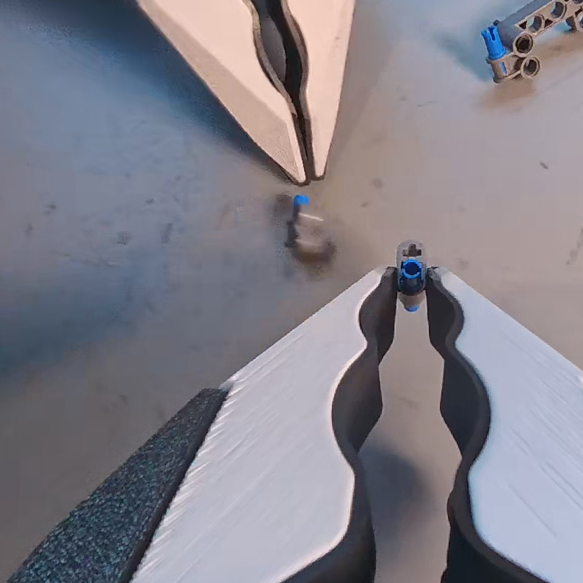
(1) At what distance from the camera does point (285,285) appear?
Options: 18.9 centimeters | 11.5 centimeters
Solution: 18.9 centimeters
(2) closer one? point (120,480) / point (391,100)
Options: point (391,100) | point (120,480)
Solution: point (120,480)
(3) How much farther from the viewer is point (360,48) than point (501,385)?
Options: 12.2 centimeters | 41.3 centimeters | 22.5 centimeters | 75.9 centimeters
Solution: 12.2 centimeters
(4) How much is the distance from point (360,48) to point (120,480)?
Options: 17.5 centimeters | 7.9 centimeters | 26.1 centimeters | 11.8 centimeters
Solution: 17.5 centimeters
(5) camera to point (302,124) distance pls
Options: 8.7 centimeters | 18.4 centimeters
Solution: 18.4 centimeters
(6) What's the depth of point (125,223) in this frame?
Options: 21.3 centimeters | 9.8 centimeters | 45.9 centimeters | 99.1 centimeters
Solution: 21.3 centimeters
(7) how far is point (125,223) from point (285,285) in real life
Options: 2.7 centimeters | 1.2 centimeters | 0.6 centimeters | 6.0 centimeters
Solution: 6.0 centimeters
